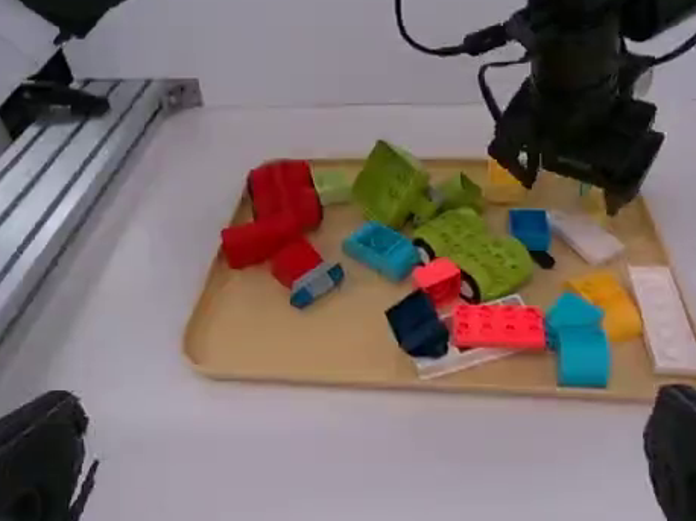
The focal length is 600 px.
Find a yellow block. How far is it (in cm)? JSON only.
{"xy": [601, 287], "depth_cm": 45.1}
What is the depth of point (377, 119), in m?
0.703
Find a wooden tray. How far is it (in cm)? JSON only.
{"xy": [243, 333], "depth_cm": 46.1}
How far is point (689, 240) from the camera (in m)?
0.516
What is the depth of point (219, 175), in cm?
63.3
